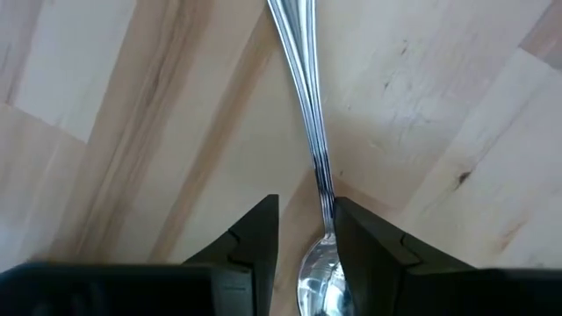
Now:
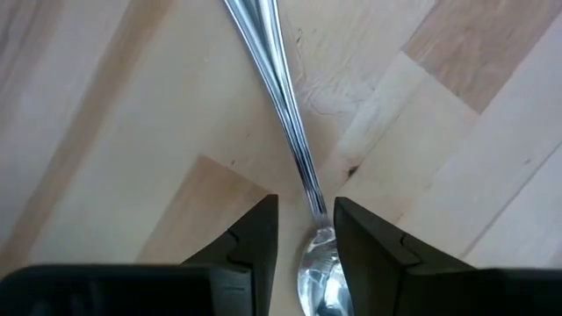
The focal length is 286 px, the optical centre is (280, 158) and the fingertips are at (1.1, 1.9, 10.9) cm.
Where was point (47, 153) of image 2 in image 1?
[183, 172]
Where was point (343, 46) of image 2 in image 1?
[451, 51]
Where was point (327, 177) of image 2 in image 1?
[435, 184]
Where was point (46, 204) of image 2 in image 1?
[181, 216]
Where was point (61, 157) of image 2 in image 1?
[193, 175]
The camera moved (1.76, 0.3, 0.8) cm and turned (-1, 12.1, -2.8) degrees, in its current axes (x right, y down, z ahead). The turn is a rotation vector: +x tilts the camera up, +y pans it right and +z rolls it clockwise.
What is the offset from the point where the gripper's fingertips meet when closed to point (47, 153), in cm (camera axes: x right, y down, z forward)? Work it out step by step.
Match in image 1: (183, 172)
Lens distortion: small
With the camera's turn undone = (183, 172) rotated by (1, -12.1, 2.8) degrees = (109, 161)
Parallax in x = 109 − 47 = 62 px
Pixels from centre = 109 − 280 = -171 px
Depth = (focal length × move right − pixels from centre × move ahead) / parallax = (286 × 1.76 − (-171) × 0.8) / 62 = (503.36 − (-136.8)) / 62 = 640.16 / 62 = 10.3 cm
Right of the camera = (x − centre x) × depth / focal length = (47 − 280) × 10.3 / 286 = -8.4 cm
Down from the camera = (y − centre y) × depth / focal length = (153 − 158) × 10.3 / 286 = -0.2 cm
From the fingertips = (right, down, depth) − fingertips = (-8.4, -0.2, 10.3) − (1.1, 1.9, 10.9) = (-9.5, -2.1, -0.6) cm
Between the fingers? no
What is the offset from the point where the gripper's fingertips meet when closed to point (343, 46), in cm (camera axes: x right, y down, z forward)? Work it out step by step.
Match in image 1: (451, 51)
Lens distortion: small
With the camera's turn undone = (451, 51) rotated by (1, -12.1, 2.8) degrees = (382, 62)
Parallax in x = 382 − 343 = 39 px
Pixels from centre = 382 − 280 = 102 px
Depth = (focal length × move right − pixels from centre × move ahead) / parallax = (286 × 1.76 − 102 × 0.8) / 39 = (503.36 − 81.6) / 39 = 421.76 / 39 = 10.8 cm
Right of the camera = (x − centre x) × depth / focal length = (343 − 280) × 10.8 / 286 = 2.4 cm
Down from the camera = (y − centre y) × depth / focal length = (46 − 158) × 10.8 / 286 = -4.2 cm
From the fingertips = (right, down, depth) − fingertips = (2.4, -4.2, 10.8) − (1.1, 1.9, 10.9) = (1.3, -6.1, -0.1) cm
Between the fingers? no
